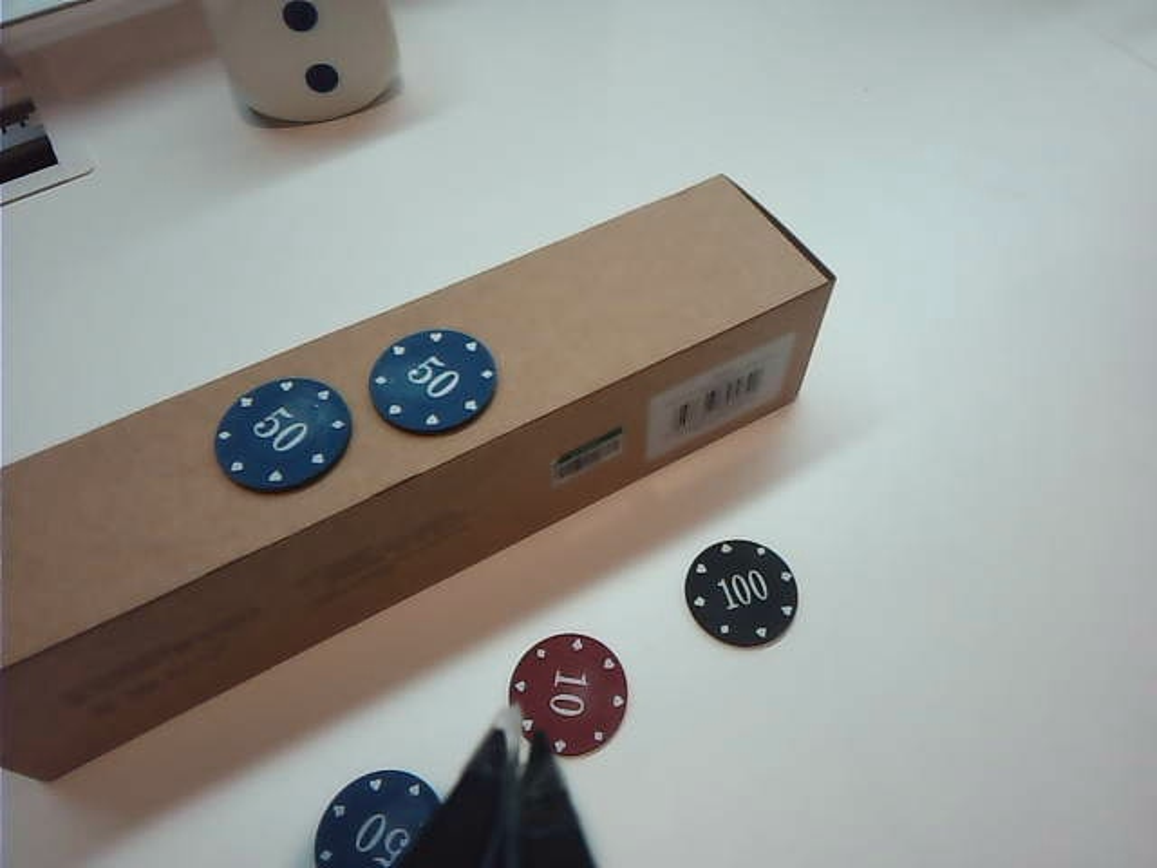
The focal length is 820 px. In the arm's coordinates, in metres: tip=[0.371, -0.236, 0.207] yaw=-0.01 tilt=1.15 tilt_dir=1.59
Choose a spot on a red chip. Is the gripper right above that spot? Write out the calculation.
Red chip: pixel (568, 682)
Where the gripper would land: below the picture
Error right in the picture ≈ -0.010 m
Error up in the picture ≈ 0.069 m
Picture right, in the arm's axes = (cos(yaw), sin(yaw)) = (cos(-0.01), sin(-0.01)) = (1.000, -0.010)
Picture up, in the arm's axes = (-sin(yaw), cos(yaw)) = (0.010, 1.000)
Move = error right · picture right + error up · picture up = -0.010 · (1.000, -0.010) + 0.069 · (0.010, 1.000) = (-0.009, 0.069) m
New position = tip + move = (0.371, -0.236) + (-0.009, 0.069) = (0.362, -0.167) m
Distance to move = √((-0.009)² + 0.069²) = 0.070 m
Lined up (within 0.02 m)? 0.070 ≥ 0.02, so no
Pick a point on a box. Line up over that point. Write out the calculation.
Box: pixel (657, 330)
Where the gripper would land: below the picture
Error right in the picture ≈ 0.021 m
Error up in the picture ≈ 0.158 m
Picture right, in the arm's axes = (cos(yaw), sin(yaw)) = (cos(-0.01), sin(-0.01)) = (1.000, -0.010)
Picture up, in the arm's axes = (-sin(yaw), cos(yaw)) = (0.010, 1.000)
Move = error right · picture right + error up · picture up = 0.021 · (1.000, -0.010) + 0.158 · (0.010, 1.000) = (0.023, 0.158) m
New position = tip + move = (0.371, -0.236) + (0.023, 0.158) = (0.394, -0.078) m
Distance to move = √(0.023² + 0.158²) = 0.160 m
Already lined up (within 0.02 m)? 0.160 ≥ 0.02, so no
